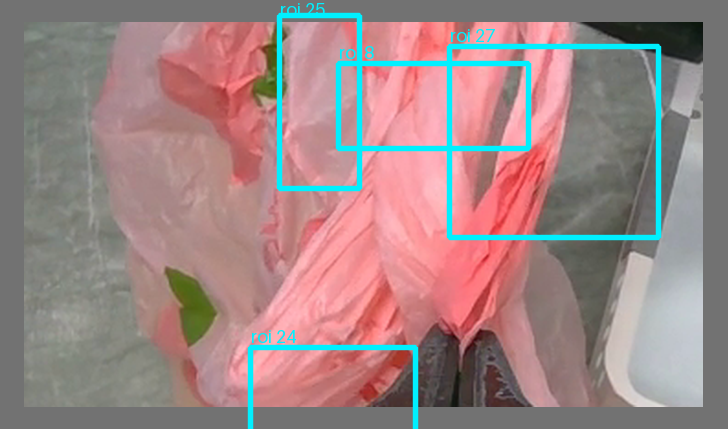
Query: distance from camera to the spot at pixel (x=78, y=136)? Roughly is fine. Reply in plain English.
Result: The spot at pixel (x=78, y=136) sits about 16 inches away.
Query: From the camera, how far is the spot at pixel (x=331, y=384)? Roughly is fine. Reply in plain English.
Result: It's about 6 inches away.
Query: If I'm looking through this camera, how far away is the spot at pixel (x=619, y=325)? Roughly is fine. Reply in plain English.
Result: That's 12 inches.
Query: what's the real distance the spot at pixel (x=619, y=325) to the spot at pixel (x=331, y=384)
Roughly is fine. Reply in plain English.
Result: Looks like 7 inches.
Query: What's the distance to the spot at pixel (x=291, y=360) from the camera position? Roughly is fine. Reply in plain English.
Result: The depth is 6 inches.
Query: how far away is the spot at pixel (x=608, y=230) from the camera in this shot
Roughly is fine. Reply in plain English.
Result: 17 inches.
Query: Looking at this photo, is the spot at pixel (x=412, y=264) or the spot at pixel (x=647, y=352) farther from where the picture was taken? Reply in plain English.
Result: The spot at pixel (x=647, y=352) sits farther back.
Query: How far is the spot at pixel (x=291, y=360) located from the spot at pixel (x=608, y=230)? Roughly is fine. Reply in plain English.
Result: Approximately 12 inches.
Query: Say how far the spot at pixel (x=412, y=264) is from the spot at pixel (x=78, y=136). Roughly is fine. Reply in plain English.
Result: I'd say 12 inches.
